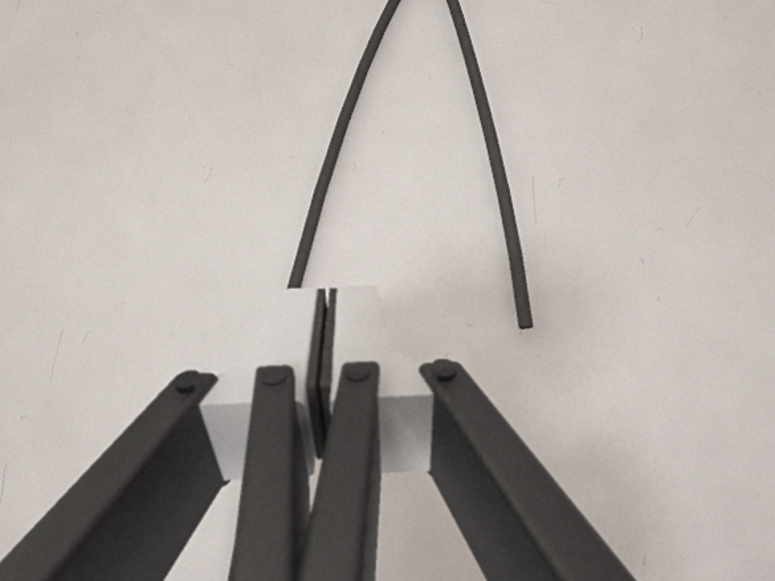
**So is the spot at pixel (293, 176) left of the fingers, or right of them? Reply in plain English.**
Relative to my fingers, the spot at pixel (293, 176) is on my left.

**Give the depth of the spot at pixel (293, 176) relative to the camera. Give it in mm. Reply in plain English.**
The z-distance from the camera to the spot at pixel (293, 176) is 204 mm.

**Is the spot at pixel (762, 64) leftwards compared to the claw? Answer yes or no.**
no

